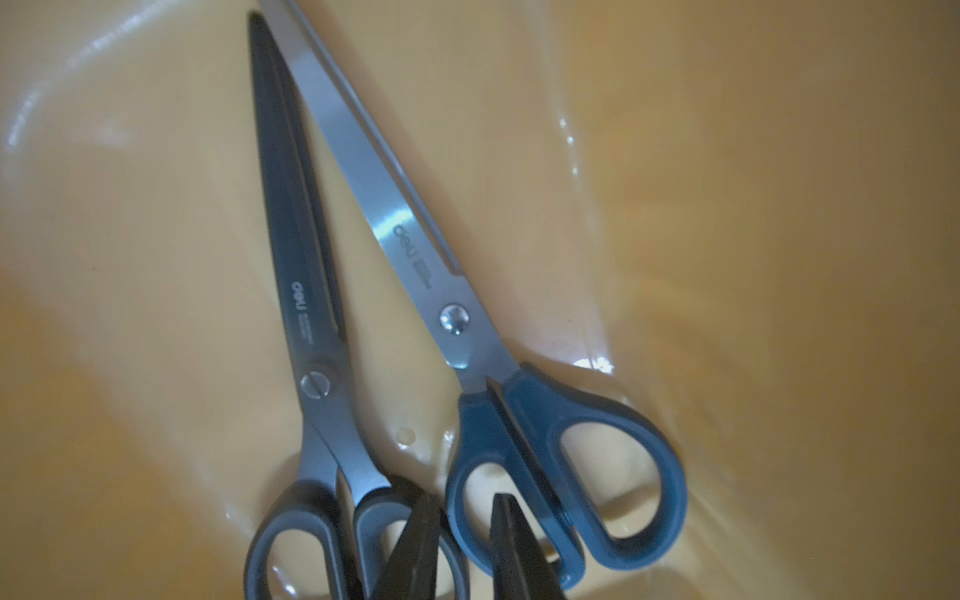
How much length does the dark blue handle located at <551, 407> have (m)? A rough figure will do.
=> I make the dark blue handle located at <551, 407> about 0.06 meters.
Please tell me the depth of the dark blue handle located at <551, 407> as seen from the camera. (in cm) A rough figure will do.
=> 9 centimeters or so.
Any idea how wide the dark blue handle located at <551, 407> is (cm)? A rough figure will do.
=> Approximately 3 centimeters.
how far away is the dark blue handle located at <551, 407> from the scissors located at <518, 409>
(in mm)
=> Around 9 millimeters.
